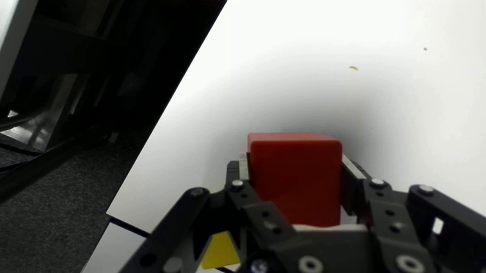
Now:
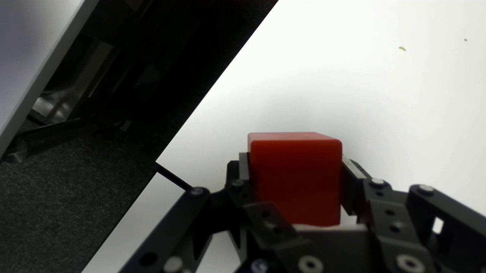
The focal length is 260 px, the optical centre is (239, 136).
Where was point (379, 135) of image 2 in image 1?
hidden
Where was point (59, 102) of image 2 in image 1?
[37, 128]
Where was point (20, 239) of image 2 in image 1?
[33, 251]
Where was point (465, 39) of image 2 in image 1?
[425, 48]
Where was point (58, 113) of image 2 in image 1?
[38, 139]
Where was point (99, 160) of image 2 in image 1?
[95, 171]
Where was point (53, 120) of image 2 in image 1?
[35, 146]
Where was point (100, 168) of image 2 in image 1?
[97, 178]
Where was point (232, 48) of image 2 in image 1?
hidden
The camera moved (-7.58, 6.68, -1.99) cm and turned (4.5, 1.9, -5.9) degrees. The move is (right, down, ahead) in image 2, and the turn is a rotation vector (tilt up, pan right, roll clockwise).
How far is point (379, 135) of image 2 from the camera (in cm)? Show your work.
Match in image 1: hidden, so can't triangulate
Estimated depth ≈ 33.5 cm
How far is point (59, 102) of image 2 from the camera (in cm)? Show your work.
Match in image 1: (37, 128)
Lens distortion: small
Corrected for the turn = (37, 128) rotated by (-4.5, -1.9, 5.9) degrees = (24, 127)
Disparity in x = 24 - 59 = -35 px
Pixels from centre = 24 - 239 = -215 px
Depth = (focal length × move right - pixels from centre × move ahead) / disparity = (260 × (-7.58) - (-215) × (-1.99)) / (-35) = (-1970.8 - 427.85) / (-35) = -2398.65 / (-35) = 68.5 cm
